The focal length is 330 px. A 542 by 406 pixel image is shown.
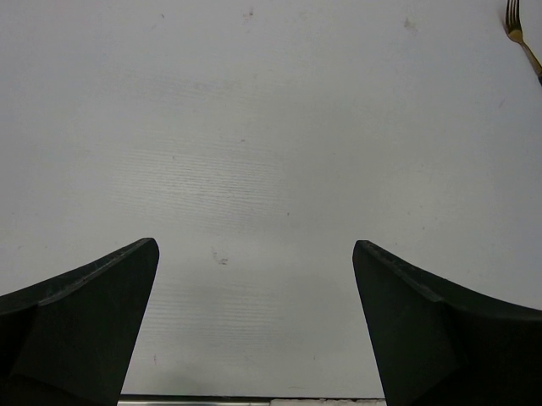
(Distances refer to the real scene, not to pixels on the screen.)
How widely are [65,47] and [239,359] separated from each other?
1.177ft

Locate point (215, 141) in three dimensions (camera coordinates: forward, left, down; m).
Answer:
(0.341, 0.054, -0.068)

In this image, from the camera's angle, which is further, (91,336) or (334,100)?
(334,100)

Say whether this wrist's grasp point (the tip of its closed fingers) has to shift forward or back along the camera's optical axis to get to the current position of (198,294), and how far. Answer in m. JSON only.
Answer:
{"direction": "forward", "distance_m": 0.186}

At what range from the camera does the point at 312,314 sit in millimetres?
352

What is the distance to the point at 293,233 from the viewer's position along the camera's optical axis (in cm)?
35.0

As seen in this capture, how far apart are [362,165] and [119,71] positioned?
272 millimetres

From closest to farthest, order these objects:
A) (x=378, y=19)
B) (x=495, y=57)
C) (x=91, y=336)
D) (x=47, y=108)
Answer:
(x=91, y=336) → (x=47, y=108) → (x=378, y=19) → (x=495, y=57)

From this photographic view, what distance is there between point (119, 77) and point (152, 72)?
0.105ft

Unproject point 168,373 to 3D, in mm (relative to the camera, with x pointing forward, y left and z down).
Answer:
(329, 100, 166)

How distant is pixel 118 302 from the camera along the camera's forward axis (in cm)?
11.2

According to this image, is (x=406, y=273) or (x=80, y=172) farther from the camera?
(x=80, y=172)

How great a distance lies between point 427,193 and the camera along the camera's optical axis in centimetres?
37.6

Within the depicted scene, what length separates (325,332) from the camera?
35.4 centimetres

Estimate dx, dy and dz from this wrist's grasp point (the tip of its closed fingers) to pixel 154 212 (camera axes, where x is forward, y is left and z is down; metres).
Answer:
(0.180, 0.107, -0.012)

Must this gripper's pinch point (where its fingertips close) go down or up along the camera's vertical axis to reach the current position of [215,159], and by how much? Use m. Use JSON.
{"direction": "up", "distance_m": 0.067}

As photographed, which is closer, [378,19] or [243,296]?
[243,296]

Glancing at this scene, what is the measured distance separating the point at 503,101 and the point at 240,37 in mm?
325

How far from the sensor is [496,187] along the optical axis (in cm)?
39.2

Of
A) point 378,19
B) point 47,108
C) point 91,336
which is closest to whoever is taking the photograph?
point 91,336

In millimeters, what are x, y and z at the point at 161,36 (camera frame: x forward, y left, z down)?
(339, 110, -177)

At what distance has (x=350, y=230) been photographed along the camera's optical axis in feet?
1.181

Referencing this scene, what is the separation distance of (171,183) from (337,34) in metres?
0.246

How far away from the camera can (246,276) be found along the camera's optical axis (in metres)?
0.343

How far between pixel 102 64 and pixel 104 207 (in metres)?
0.144

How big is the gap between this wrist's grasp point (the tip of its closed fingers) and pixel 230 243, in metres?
0.194

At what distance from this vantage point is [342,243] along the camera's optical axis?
1.174 feet
